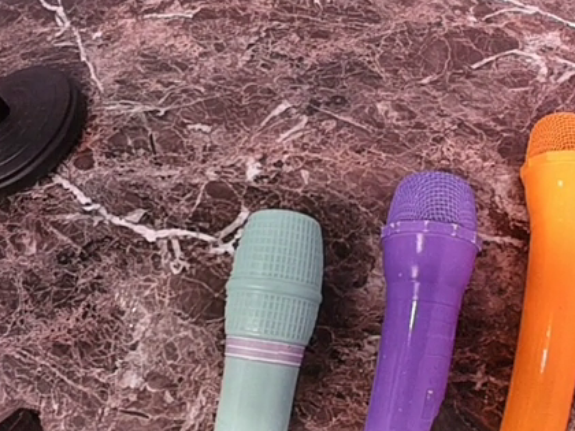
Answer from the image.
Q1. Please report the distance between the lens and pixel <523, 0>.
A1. I'd estimate 301 mm.

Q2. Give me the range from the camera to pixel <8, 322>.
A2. Roughly 252 mm.

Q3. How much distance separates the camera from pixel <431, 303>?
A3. Pixel <431, 303> sits about 196 mm away.

